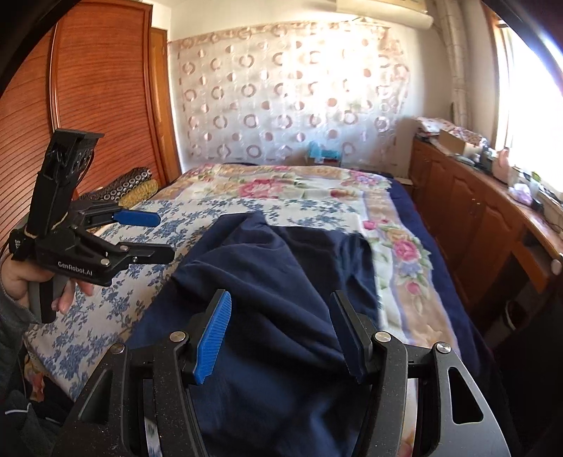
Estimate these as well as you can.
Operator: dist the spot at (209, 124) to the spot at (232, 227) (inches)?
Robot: Approximately 81.4 in.
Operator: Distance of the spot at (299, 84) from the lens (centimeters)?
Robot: That's 156.1 cm.
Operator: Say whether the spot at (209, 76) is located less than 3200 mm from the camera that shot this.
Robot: yes
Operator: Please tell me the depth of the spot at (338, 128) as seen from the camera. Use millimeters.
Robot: I'd estimate 1746 mm.
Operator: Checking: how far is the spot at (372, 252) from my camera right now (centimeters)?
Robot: That's 29.1 cm.
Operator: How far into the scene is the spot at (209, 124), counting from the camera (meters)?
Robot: Around 1.904 m.
